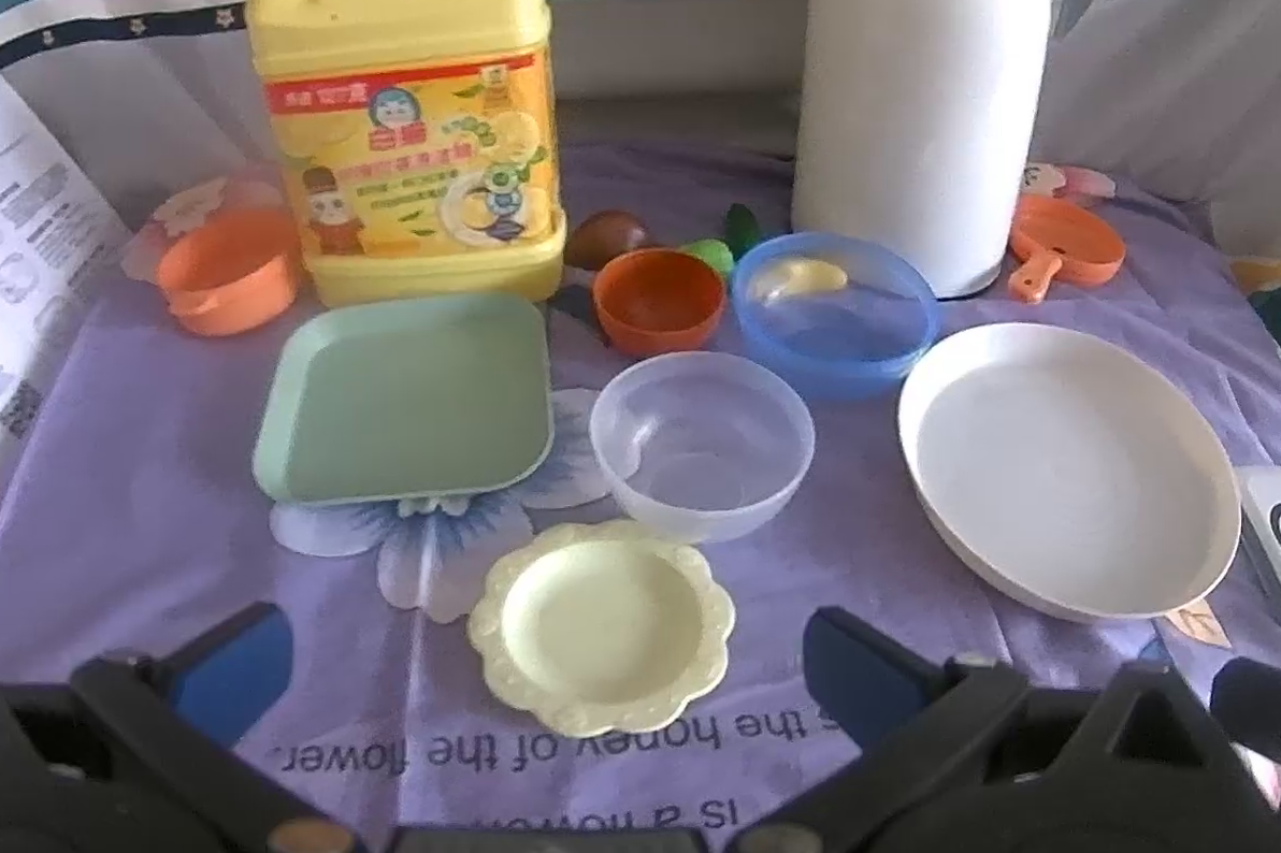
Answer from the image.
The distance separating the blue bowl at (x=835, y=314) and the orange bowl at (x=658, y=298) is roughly 10.3 cm.
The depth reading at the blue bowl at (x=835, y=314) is 42.4 cm.
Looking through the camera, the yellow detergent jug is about 36.3 cm away.
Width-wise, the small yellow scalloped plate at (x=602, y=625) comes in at 10.2 cm.
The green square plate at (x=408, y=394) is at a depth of 40.6 cm.
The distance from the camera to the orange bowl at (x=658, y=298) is 42.0 cm.
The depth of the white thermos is 33.8 cm.
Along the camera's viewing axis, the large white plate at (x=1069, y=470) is 33.0 cm out.
